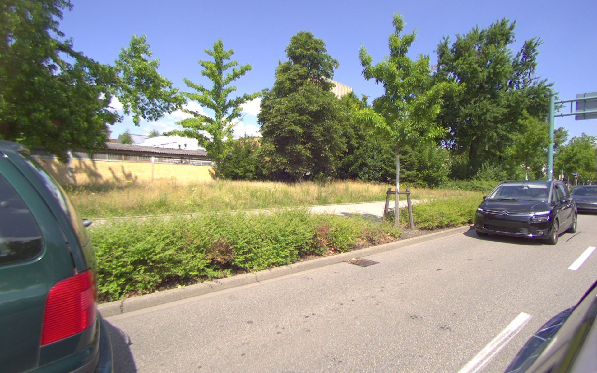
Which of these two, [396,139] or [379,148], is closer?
[396,139]

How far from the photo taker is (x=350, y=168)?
101 feet

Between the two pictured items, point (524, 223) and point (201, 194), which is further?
point (201, 194)

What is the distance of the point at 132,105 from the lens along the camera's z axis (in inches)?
514

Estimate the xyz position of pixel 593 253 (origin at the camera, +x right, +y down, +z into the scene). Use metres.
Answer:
(6.45, 1.46, 6.67)

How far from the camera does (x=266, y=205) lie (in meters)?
13.2

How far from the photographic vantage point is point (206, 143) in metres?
15.7

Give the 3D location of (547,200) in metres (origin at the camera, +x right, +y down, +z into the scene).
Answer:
(6.46, 0.44, 7.87)

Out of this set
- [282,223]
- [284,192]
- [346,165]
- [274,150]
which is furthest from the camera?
[346,165]

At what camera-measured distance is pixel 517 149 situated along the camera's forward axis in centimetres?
1802

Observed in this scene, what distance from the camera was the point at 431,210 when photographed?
9788 mm

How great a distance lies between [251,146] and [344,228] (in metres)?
23.8

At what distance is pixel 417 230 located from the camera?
8.91m

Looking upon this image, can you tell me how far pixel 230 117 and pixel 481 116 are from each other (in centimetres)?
2777

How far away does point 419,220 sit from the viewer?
975 cm

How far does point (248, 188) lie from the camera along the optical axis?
1514 centimetres

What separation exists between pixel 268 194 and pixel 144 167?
45.9 ft

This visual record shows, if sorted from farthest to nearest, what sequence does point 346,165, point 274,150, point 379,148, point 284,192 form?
point 379,148 → point 346,165 → point 274,150 → point 284,192

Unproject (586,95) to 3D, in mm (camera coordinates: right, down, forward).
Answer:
(20028, -5772, 21176)

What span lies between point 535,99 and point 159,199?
35.8 metres

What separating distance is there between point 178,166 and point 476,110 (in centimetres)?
2887

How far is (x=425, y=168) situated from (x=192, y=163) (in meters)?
21.1

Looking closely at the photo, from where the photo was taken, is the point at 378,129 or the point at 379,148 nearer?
the point at 378,129
